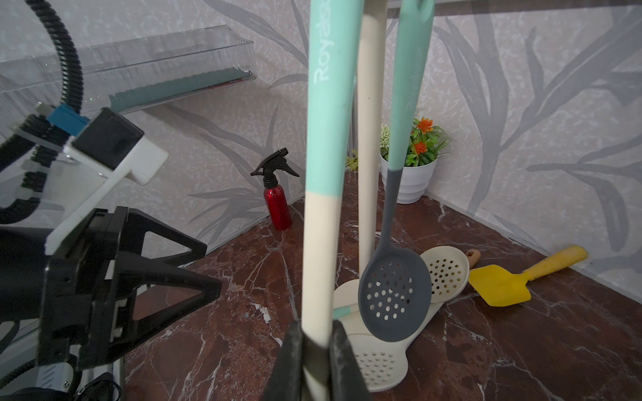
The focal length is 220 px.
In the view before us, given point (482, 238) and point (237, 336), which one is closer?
point (237, 336)

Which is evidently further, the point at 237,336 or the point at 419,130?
the point at 419,130

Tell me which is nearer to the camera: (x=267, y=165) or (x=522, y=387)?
(x=522, y=387)

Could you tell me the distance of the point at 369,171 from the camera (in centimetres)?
20.9

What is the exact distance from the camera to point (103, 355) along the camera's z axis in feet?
0.45

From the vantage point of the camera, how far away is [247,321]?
1.364 feet

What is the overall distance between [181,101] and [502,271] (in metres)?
0.69

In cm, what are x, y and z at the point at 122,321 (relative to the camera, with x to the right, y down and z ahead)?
(-12.7, 7.4, 15.1)

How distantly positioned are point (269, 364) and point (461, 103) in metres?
0.58

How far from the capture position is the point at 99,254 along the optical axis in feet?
0.53

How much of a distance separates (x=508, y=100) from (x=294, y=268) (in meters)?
0.50

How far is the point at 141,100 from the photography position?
1.132 ft

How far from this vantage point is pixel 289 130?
2.077ft

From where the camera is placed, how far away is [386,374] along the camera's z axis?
299 mm

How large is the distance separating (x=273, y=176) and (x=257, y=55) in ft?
0.85

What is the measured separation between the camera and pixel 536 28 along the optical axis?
33.6 centimetres

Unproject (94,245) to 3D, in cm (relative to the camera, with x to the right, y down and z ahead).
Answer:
(-15.5, 2.9, 16.0)
